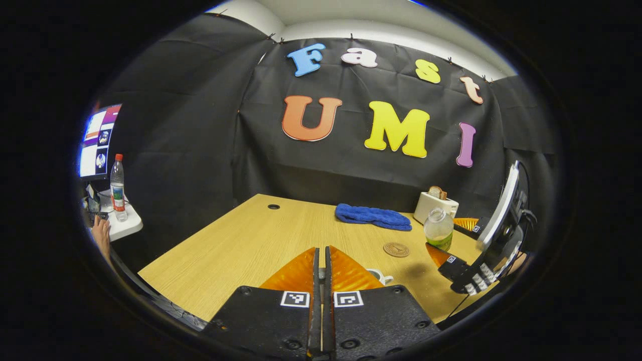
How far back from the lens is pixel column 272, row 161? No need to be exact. 775 millimeters
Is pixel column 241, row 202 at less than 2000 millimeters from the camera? yes
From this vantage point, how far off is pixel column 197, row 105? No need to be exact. 495 millimeters
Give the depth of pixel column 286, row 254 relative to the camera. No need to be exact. 343 millimeters
